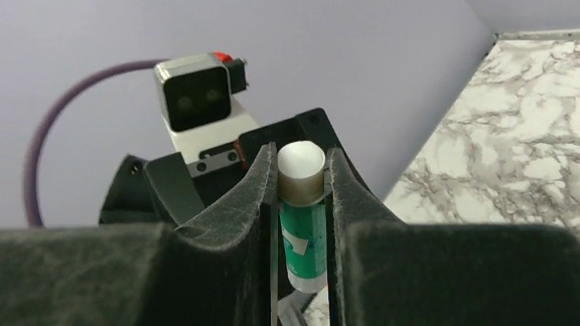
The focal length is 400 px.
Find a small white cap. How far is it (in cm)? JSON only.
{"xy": [300, 158], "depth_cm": 13.5}
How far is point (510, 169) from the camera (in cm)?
63.1
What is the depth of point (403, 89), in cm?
84.7
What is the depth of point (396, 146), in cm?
86.0
